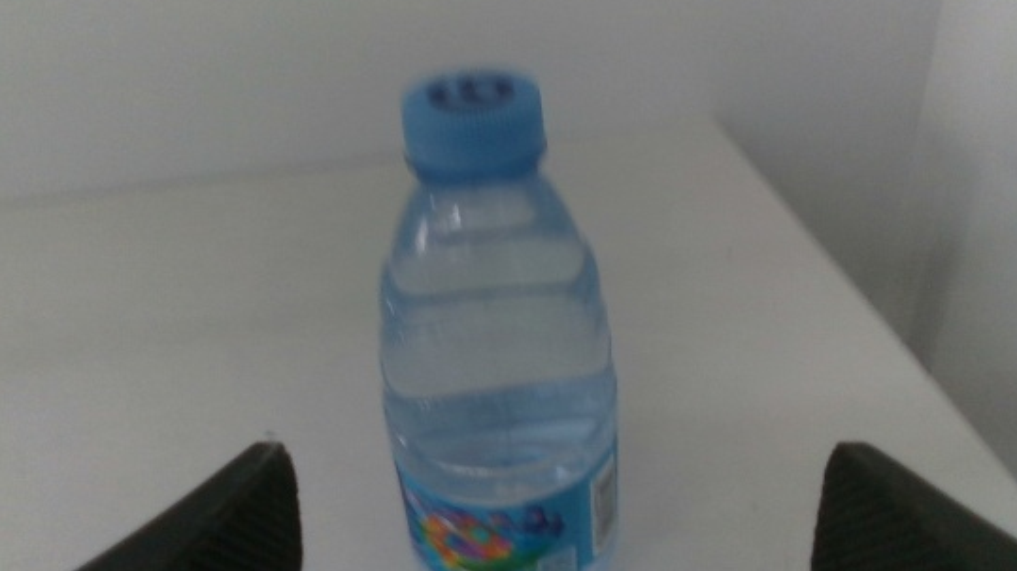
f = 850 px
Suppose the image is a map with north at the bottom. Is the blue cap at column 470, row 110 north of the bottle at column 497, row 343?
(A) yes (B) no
B

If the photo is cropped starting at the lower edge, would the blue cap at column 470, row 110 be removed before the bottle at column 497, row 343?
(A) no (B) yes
A

